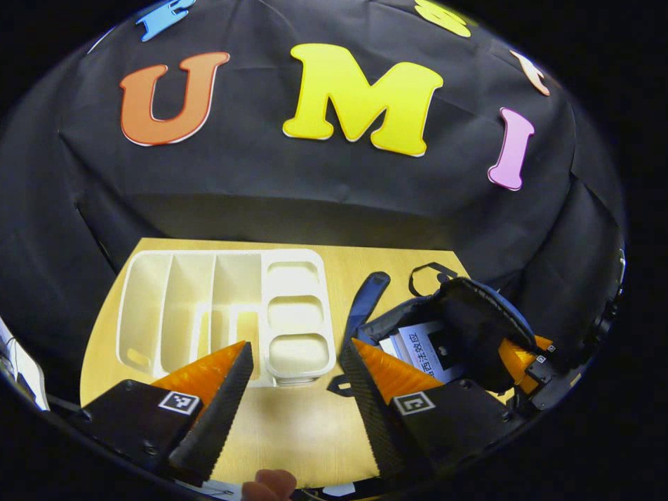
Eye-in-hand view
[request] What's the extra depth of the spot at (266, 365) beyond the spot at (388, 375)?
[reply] by 0.143 meters
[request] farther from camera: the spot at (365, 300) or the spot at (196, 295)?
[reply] That's the spot at (365, 300).
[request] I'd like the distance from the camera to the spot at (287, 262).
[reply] 0.358 meters or so.
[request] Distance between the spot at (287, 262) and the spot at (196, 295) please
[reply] My estimate is 0.239 meters.
